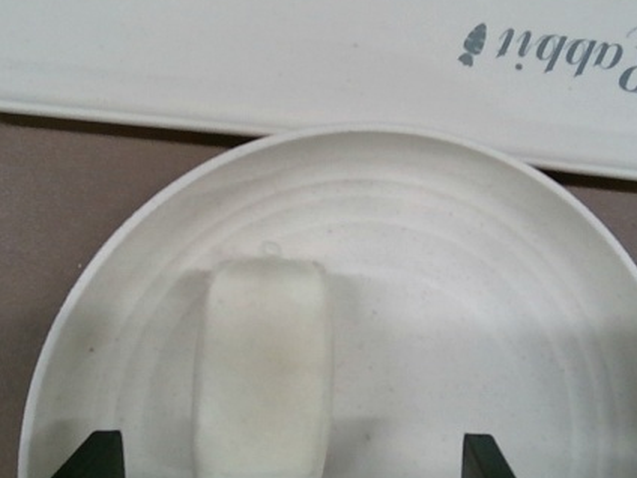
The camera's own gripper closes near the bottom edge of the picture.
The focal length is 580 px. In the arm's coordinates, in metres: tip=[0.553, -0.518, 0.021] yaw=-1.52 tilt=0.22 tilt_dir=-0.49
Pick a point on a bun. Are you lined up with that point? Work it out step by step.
Bun: pixel (266, 373)
Where the gripper would land: (292, 468)
Error right in the picture ≈ -0.008 m
Error up in the picture ≈ 0.028 m
Picture right, in the arm's axes = (cos(yaw), sin(yaw)) = (cos(-1.52), sin(-1.52)) = (0.051, -0.999)
Picture up, in the arm's axes = (-sin(yaw), cos(yaw)) = (0.999, 0.051)
Move = error right × picture right + error up × picture up = -0.008 × (0.051, -0.999) + 0.028 × (0.999, 0.051) = (0.028, 0.009) m
Target = tip + move = (0.553, -0.518) + (0.028, 0.009) = (0.581, -0.509) m
Length of the move = √(0.028² + 0.009²) = 0.029 m
Lined up (within 0.02 m)? 0.029 ≥ 0.02, so no
